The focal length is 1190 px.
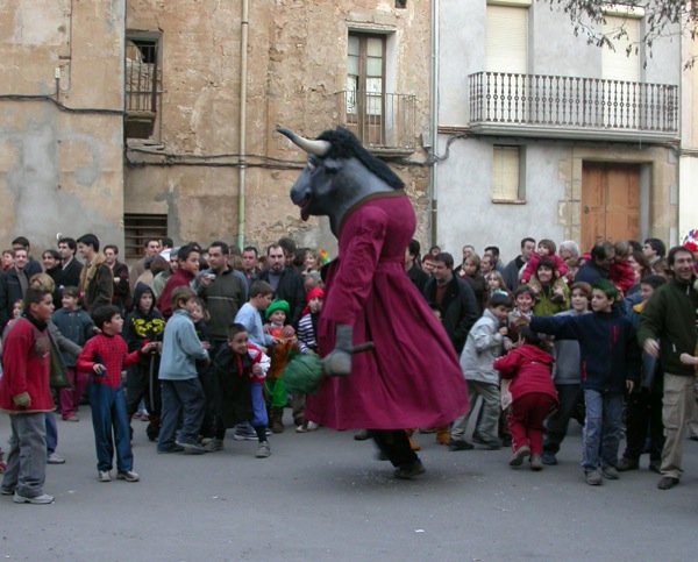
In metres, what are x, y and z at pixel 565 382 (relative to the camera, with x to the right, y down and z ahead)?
(1.91, 0.89, 10.45)

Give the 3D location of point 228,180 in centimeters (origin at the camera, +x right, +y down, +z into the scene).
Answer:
(-226, -188, 2228)

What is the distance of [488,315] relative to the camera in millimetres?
11305

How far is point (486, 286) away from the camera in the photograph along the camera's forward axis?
1323cm

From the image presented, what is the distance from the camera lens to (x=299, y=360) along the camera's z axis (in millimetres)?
8789

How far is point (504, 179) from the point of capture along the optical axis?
24.7 metres

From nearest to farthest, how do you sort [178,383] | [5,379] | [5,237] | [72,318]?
[5,379] → [178,383] → [72,318] → [5,237]

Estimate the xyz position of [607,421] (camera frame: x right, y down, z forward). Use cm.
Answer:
(206, 112, 946)

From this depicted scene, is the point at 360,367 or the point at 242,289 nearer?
the point at 360,367

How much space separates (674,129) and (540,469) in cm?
1689

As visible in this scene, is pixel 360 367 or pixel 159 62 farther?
pixel 159 62

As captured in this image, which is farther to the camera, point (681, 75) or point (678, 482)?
point (681, 75)

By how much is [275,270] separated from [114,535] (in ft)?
21.1

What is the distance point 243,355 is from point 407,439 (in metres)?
2.15

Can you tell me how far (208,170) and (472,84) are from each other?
18.7ft

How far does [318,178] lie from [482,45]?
608 inches

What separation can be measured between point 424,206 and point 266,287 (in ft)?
41.0

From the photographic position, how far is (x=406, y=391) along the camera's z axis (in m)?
9.07

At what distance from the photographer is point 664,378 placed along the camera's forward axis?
931cm

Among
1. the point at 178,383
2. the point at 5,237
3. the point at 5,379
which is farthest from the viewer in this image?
the point at 5,237

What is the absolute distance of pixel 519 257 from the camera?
16609mm

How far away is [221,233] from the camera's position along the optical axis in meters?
22.2

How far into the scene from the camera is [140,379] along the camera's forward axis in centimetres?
1173
